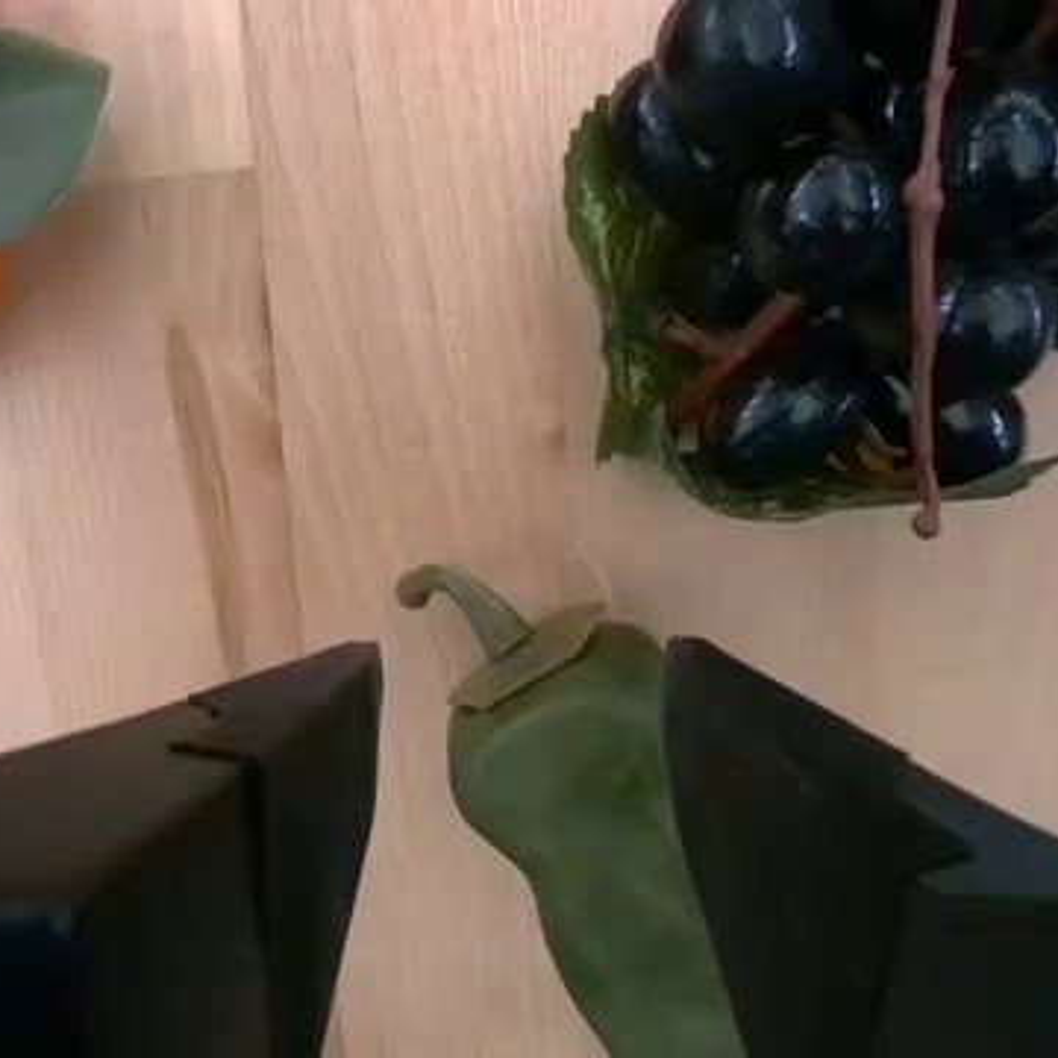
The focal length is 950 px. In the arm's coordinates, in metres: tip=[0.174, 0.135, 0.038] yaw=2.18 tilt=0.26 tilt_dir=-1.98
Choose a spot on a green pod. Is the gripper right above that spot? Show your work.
Green pod: at (556, 780)
Where the gripper would land: (527, 617)
Gap right in the image ≈ 0.005 m
Gap up in the image ≈ -0.018 m
Image right, in the arm's axes = (cos(yaw), sin(yaw)) = (cos(2.18), sin(2.18)) = (-0.572, 0.820)
Image up, in the arm's axes = (-sin(yaw), cos(yaw)) = (-0.820, -0.572)
Move = gap right × image right + gap up × image up = 0.005 × (-0.572, 0.820) + (-0.018) × (-0.820, -0.572) = (0.012, 0.014) m
Goal = tip + move = (0.174, 0.135) + (0.012, 0.014) = (0.186, 0.149) m
Distance to move = √(0.012² + 0.014²) = 0.018 m
Lined up (within 0.02 m)? 0.018 < 0.02, so yes
